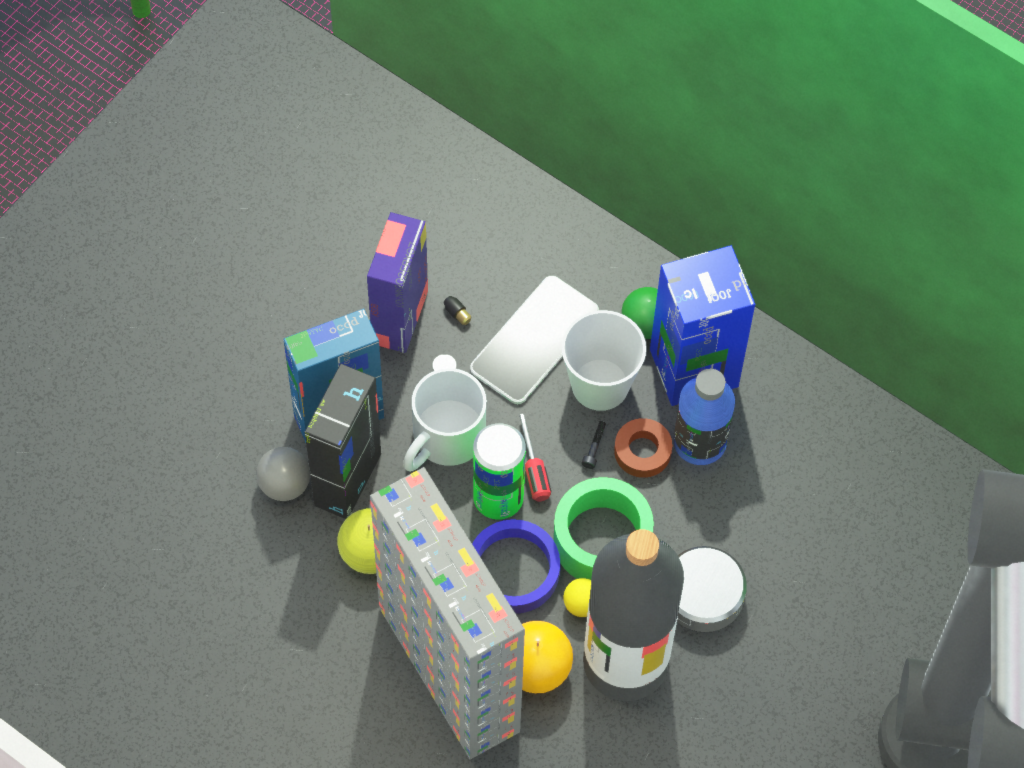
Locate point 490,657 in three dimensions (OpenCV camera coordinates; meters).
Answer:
(-0.020, 0.252, 2.503)

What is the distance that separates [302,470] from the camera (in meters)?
2.827

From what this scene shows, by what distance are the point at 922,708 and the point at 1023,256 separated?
21.52 inches

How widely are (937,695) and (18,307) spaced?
108.6 cm

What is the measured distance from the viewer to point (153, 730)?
2.749 meters

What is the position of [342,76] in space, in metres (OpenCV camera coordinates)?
(-0.193, -0.351, 3.093)

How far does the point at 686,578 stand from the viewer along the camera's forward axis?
2792 mm

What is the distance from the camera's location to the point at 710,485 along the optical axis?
113.23 inches

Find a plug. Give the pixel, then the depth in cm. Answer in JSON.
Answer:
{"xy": [457, 310], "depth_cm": 294.4}

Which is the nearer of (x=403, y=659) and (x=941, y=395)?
(x=403, y=659)

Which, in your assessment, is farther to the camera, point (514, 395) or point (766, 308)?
point (766, 308)

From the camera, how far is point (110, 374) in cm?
292.4

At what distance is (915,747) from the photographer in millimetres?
2705

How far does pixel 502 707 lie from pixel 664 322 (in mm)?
454

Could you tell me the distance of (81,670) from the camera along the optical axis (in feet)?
9.109

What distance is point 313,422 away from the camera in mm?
2696

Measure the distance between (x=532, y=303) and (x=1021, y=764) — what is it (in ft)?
2.954

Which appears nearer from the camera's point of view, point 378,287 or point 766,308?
point 378,287
